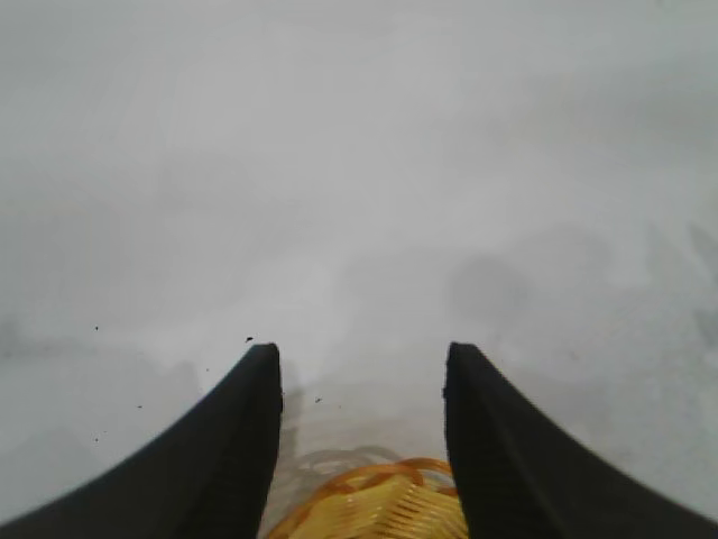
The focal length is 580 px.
<question>Where in the image do you see the basket, and how far from the camera (in metres)?</question>
<answer>(377, 510), 0.204 m</answer>
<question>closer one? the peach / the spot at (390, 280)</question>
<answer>not visible</answer>
